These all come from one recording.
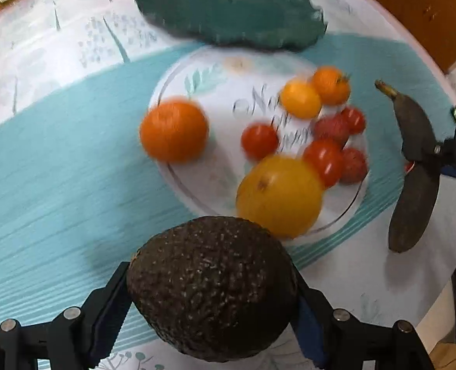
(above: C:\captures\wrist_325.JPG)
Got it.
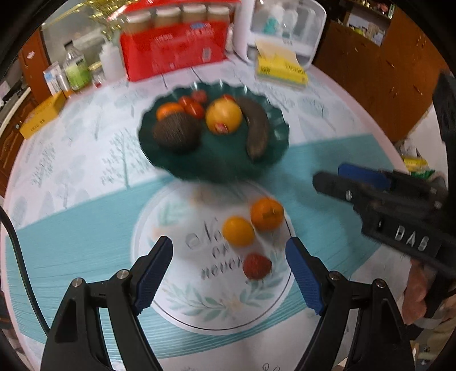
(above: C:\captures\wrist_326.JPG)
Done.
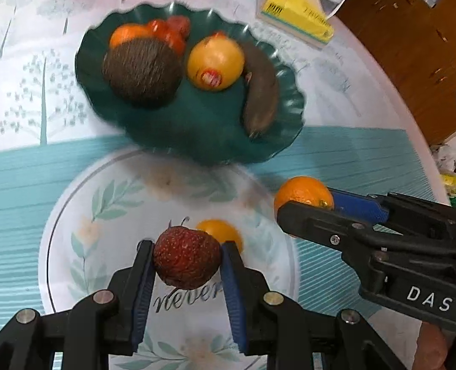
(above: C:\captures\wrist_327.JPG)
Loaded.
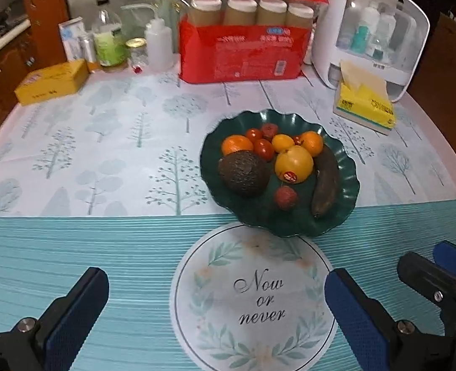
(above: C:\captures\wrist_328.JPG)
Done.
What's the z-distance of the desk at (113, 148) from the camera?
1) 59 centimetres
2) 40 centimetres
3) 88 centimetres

2

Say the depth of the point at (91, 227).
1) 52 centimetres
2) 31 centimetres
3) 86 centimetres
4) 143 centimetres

2

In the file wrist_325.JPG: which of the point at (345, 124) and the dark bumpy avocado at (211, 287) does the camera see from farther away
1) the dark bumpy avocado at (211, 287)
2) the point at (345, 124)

2

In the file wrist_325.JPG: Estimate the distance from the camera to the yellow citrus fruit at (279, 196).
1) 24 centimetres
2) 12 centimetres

2

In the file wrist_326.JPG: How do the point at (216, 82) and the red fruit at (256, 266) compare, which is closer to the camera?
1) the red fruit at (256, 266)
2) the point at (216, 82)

1

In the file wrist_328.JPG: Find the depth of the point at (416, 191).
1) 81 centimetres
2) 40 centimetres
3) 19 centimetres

2

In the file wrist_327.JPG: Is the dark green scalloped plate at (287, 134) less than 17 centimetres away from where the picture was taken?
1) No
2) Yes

1

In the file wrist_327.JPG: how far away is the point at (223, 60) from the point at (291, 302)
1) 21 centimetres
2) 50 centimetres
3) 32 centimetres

1

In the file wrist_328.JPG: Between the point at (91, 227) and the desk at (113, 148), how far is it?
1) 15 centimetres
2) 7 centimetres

1

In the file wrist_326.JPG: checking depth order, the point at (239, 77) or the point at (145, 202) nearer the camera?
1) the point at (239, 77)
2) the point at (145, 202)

2

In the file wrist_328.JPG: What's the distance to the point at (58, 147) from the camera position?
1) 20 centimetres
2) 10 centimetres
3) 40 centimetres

3

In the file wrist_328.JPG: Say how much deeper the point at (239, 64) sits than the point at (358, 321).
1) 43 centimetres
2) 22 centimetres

1

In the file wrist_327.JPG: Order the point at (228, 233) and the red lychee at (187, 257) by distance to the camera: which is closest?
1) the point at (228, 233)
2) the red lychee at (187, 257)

2

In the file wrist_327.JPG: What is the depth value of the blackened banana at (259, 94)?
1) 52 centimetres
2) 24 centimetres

2

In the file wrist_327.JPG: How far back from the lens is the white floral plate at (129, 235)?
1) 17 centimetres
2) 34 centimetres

1

